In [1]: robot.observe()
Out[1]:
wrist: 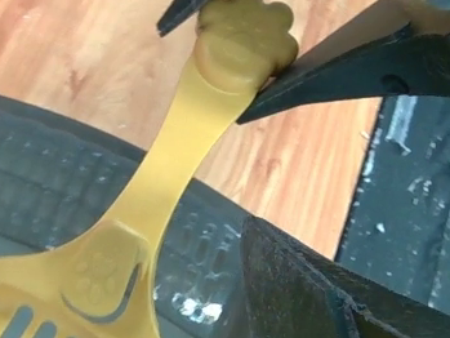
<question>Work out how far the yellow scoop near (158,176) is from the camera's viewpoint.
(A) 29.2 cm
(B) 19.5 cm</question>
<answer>(B) 19.5 cm</answer>
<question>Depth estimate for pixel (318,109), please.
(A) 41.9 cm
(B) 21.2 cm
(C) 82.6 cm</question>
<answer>(A) 41.9 cm</answer>
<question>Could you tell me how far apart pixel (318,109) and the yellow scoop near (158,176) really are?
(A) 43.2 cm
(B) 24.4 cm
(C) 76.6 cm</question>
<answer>(B) 24.4 cm</answer>
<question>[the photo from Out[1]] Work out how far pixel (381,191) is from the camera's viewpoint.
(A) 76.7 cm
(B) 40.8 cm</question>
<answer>(B) 40.8 cm</answer>
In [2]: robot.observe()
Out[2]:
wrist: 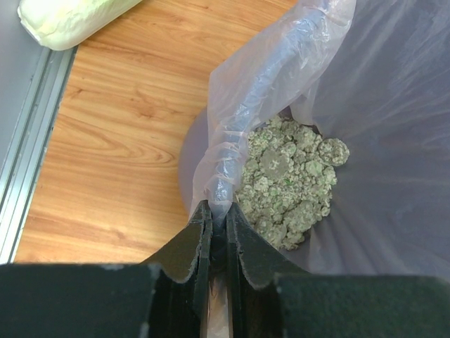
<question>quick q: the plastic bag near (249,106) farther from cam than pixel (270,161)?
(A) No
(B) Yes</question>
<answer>(A) No</answer>
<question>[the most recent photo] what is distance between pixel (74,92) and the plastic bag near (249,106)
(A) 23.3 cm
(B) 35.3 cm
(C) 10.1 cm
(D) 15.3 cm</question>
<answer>(B) 35.3 cm</answer>
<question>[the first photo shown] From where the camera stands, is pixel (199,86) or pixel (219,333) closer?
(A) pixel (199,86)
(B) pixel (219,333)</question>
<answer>(A) pixel (199,86)</answer>
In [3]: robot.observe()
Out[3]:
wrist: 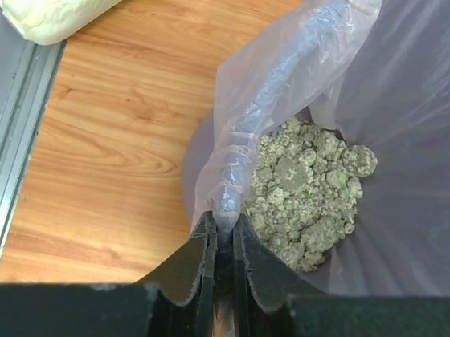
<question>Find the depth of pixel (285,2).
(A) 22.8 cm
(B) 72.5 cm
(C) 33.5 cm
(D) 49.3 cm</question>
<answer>(D) 49.3 cm</answer>
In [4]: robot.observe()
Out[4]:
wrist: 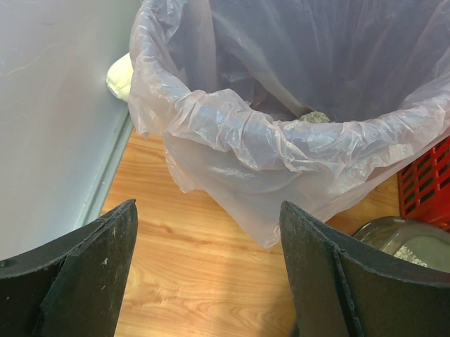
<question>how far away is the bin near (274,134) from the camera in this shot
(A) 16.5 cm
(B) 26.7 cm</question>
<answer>(A) 16.5 cm</answer>
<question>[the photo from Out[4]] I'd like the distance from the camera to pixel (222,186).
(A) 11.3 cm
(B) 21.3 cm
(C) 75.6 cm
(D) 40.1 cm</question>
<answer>(B) 21.3 cm</answer>
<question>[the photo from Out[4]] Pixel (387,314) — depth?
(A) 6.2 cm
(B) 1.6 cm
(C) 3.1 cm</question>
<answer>(A) 6.2 cm</answer>
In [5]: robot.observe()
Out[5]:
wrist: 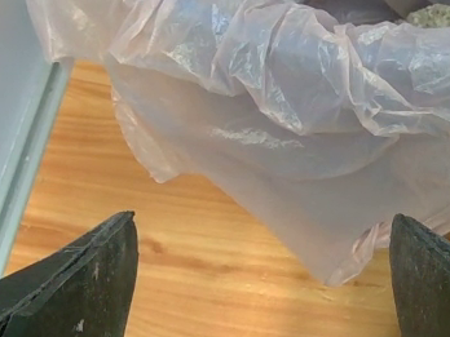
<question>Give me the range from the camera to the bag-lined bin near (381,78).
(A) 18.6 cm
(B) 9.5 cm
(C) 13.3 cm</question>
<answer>(C) 13.3 cm</answer>
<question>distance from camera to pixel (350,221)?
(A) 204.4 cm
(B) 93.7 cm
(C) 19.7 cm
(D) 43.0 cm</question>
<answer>(C) 19.7 cm</answer>
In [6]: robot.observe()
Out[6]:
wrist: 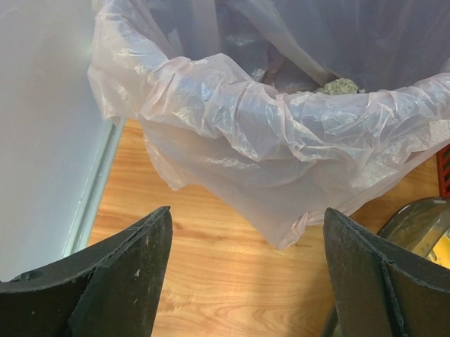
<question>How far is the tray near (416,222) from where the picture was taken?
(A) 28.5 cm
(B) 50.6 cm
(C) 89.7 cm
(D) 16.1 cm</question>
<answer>(A) 28.5 cm</answer>
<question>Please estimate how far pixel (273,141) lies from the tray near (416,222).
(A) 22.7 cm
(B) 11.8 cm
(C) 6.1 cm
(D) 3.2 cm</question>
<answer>(A) 22.7 cm</answer>
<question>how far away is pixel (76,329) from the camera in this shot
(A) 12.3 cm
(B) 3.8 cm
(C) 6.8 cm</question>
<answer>(C) 6.8 cm</answer>
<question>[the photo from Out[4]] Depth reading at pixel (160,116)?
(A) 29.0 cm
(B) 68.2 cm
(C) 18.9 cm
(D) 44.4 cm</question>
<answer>(C) 18.9 cm</answer>
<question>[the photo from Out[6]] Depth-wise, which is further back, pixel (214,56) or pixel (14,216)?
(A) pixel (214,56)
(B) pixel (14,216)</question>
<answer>(B) pixel (14,216)</answer>
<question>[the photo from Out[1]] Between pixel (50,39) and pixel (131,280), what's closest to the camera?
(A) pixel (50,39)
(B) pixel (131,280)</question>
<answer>(B) pixel (131,280)</answer>
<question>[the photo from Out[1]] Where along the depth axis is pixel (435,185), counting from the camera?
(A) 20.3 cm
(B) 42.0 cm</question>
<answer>(B) 42.0 cm</answer>
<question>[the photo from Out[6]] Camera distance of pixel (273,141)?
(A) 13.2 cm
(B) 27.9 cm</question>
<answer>(A) 13.2 cm</answer>
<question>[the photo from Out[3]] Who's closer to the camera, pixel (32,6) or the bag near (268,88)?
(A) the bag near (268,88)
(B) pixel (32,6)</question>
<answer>(A) the bag near (268,88)</answer>
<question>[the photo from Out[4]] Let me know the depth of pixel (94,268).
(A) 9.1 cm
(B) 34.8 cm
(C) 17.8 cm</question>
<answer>(A) 9.1 cm</answer>
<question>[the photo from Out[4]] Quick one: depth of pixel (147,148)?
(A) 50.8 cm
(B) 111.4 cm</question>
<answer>(A) 50.8 cm</answer>
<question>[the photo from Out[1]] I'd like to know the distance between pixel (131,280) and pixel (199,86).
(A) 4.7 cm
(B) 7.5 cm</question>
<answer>(B) 7.5 cm</answer>
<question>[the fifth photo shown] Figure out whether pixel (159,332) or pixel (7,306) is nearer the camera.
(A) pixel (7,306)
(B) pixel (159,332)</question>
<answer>(A) pixel (7,306)</answer>
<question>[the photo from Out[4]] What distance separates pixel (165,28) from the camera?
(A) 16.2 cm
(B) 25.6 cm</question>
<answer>(B) 25.6 cm</answer>
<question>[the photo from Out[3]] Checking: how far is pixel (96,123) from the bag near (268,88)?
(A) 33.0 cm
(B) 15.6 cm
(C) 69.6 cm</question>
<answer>(A) 33.0 cm</answer>
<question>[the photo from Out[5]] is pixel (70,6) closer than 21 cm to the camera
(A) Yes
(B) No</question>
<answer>(A) Yes</answer>
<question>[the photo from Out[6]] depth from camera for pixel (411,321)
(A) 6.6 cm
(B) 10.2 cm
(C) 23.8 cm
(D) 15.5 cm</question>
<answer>(A) 6.6 cm</answer>
